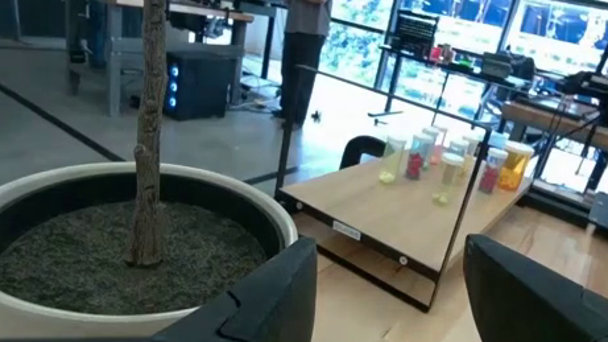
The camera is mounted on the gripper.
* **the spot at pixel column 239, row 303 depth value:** 0.070 metres
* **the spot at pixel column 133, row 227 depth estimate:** 0.194 metres
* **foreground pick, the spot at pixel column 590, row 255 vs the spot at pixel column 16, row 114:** The spot at pixel column 590, row 255
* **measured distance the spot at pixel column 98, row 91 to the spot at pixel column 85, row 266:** 3.879 metres
